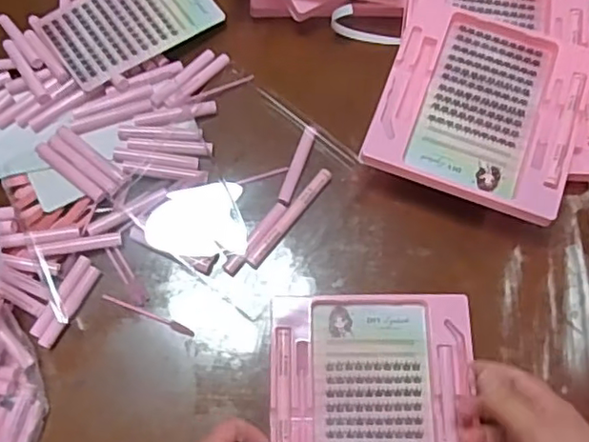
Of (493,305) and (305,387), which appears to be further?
(493,305)

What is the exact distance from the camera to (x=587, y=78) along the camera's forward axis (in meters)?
0.616

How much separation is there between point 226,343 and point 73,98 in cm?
30.4

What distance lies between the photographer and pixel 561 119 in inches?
23.98

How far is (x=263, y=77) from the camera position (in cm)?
68.8

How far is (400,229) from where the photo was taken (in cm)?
63.0

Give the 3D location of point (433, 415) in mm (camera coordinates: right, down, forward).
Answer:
(128, 180, 571)

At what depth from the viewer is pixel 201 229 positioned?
623 mm

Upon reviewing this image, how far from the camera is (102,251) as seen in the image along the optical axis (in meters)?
0.613

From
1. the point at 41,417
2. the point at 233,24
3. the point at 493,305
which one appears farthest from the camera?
the point at 233,24

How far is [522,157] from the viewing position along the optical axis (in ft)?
1.989

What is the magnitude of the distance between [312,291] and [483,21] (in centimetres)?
33.6

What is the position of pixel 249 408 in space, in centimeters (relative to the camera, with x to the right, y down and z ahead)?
(-4.3, 17.7, 58.3)

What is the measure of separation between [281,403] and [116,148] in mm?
305

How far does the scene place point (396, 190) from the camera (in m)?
0.645

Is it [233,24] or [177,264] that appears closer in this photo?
[177,264]

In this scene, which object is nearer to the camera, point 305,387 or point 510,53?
point 305,387

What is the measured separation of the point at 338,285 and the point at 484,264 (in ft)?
0.508

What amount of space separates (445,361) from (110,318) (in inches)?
12.74

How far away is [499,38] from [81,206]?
0.466 m

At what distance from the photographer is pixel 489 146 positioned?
0.614 metres

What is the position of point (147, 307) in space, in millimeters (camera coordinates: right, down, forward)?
(-144, 84, 601)

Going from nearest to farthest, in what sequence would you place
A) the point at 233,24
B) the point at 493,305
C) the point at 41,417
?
the point at 41,417 < the point at 493,305 < the point at 233,24
